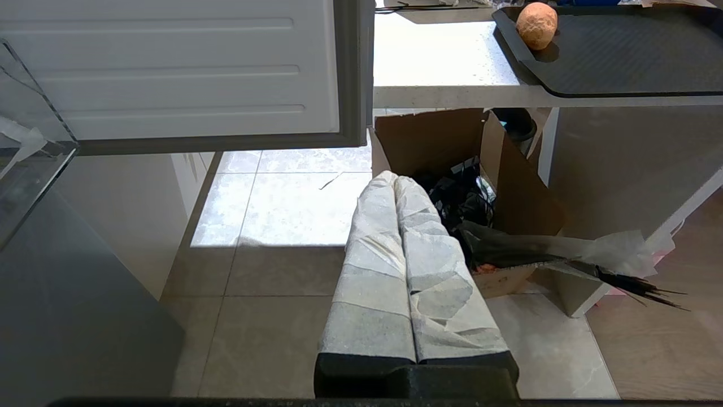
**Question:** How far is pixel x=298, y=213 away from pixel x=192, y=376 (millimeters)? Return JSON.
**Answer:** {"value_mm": 644}

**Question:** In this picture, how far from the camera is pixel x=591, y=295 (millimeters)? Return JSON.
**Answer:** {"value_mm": 1053}

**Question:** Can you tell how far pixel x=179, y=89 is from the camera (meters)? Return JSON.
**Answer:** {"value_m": 0.433}

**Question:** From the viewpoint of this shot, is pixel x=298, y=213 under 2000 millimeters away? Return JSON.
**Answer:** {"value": true}

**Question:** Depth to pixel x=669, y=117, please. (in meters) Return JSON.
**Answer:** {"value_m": 0.762}

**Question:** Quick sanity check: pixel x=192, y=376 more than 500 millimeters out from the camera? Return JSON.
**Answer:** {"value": true}

